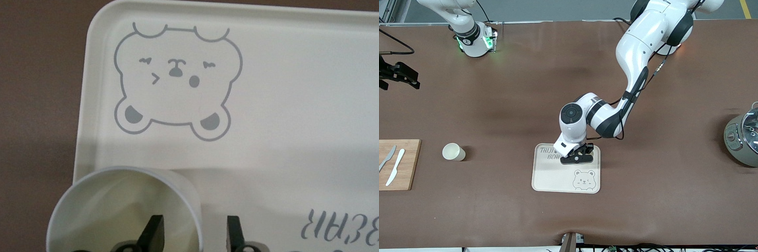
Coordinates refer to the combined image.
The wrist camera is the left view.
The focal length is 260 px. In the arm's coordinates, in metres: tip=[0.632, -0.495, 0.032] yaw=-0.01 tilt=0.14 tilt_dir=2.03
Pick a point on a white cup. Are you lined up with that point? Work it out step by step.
White cup: pixel (122, 224)
Going straight down, the gripper lands at: (194, 238)
Offset right in the picture: about -0.052 m
Offset up in the picture: about 0.006 m
Picture right, in the arm's axes = (cos(yaw), sin(yaw)) = (cos(-0.01), sin(-0.01)) = (1.000, -0.010)
Picture up, in the arm's axes = (-sin(yaw), cos(yaw)) = (0.010, 1.000)
Move = offset right * picture right + offset up * picture up = -0.052 * (1.000, -0.010) + 0.006 * (0.010, 1.000) = (-0.052, 0.007) m
Target = tip + move = (0.632, -0.495) + (-0.052, 0.007) = (0.580, -0.488) m
Length of the move = sqrt((-0.052)^2 + 0.007^2) = 0.052 m
Lined up (within 0.02 m)? 0.052 >= 0.02, so no
